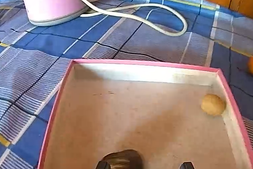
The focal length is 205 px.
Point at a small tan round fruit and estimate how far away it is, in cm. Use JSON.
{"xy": [213, 104], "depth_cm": 21.9}
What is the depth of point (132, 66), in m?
0.238
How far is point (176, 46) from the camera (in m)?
0.318
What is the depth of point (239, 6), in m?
0.405
